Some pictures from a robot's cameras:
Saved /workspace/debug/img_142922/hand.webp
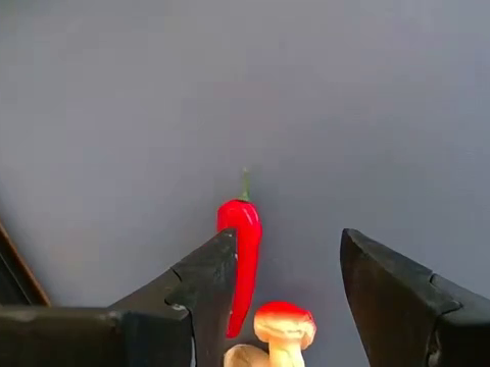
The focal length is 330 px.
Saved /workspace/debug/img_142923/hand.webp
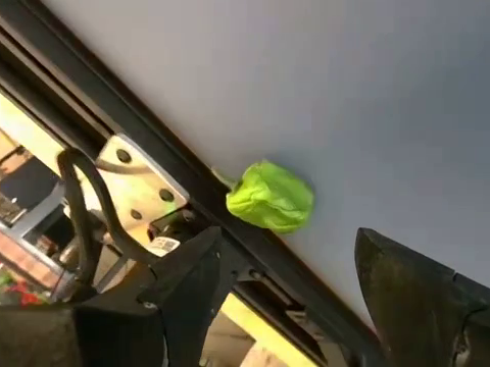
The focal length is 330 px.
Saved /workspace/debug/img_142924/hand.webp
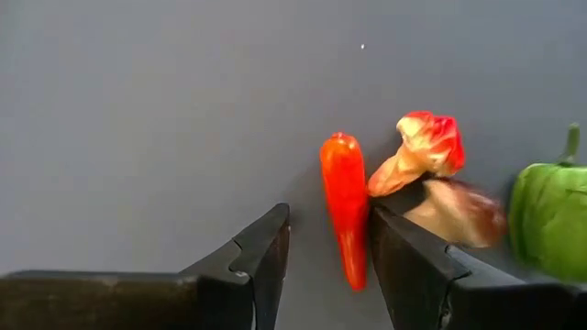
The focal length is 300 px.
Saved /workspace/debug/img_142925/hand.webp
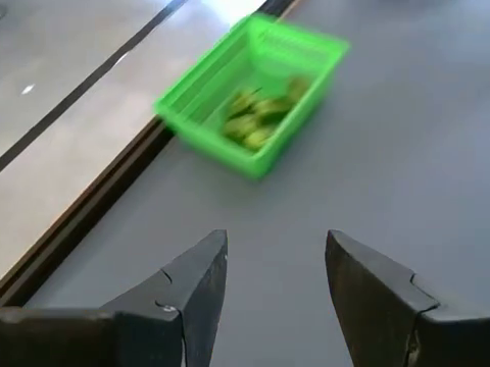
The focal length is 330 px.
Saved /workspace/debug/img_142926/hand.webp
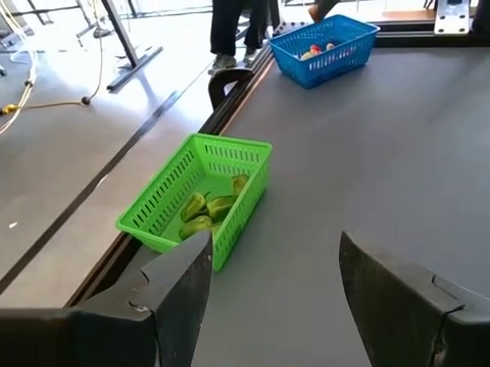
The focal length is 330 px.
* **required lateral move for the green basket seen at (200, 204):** left
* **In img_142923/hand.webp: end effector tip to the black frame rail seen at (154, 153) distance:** 9 centimetres
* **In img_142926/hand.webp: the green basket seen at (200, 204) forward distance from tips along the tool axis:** 25 centimetres
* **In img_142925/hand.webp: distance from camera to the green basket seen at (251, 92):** 33 centimetres
